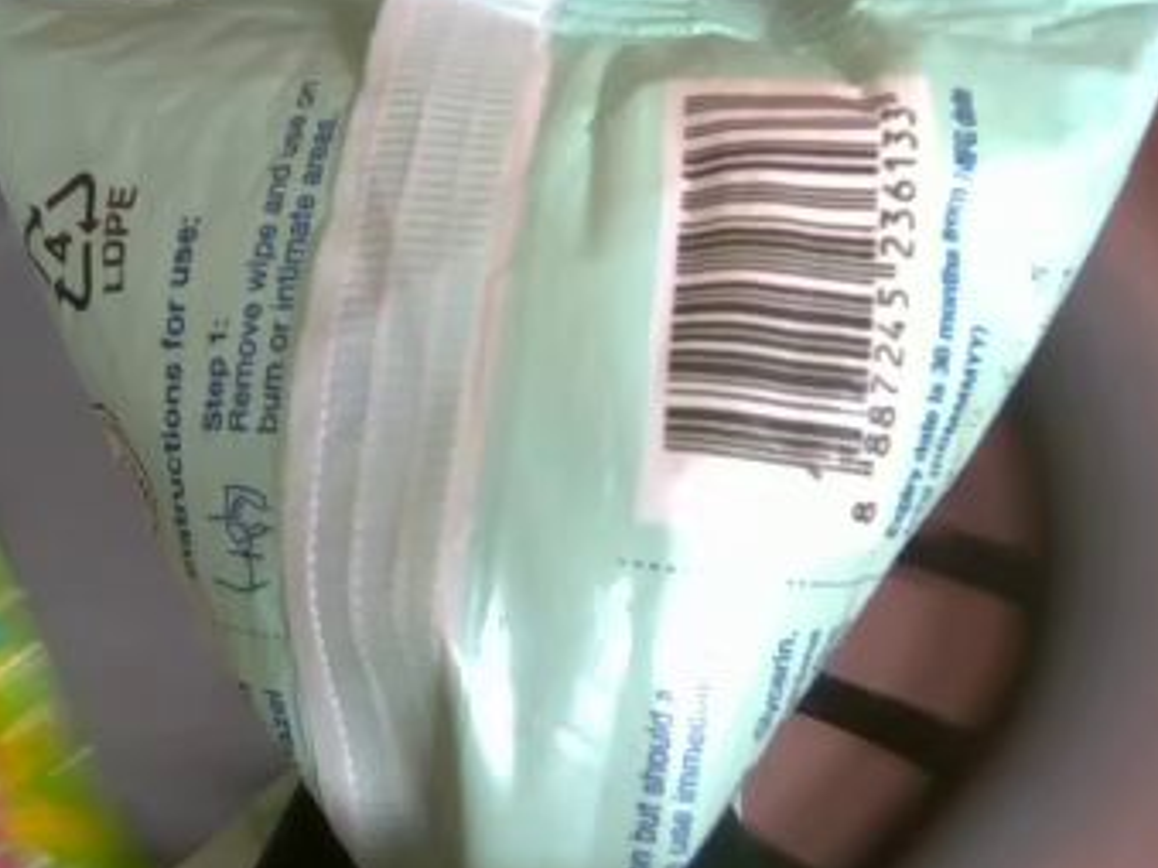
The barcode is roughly 1.3 cm across.
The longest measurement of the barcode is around 2.3 cm.
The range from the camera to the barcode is 6.6 cm.
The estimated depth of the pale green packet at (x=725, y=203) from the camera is 6.7 cm.
